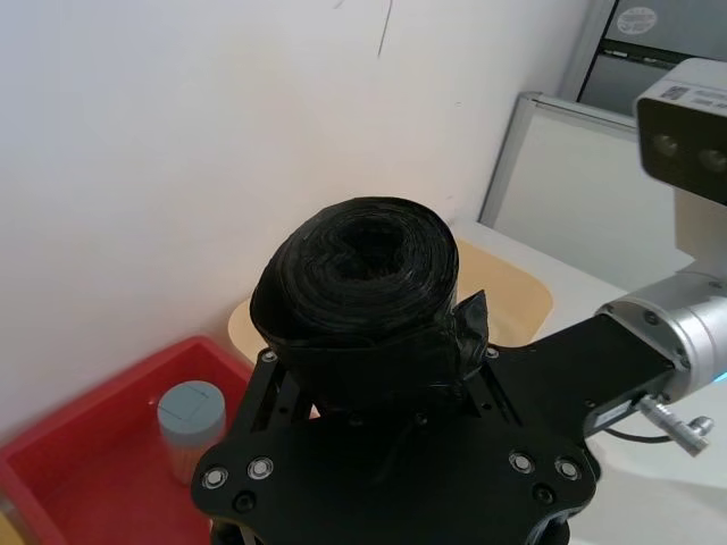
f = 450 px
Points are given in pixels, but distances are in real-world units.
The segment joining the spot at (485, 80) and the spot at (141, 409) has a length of 25 inches.
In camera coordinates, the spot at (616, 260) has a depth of 32 inches.
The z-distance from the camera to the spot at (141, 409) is 16 inches.
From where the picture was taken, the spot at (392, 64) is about 19 inches away.
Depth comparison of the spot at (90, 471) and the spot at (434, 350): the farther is the spot at (90, 471).
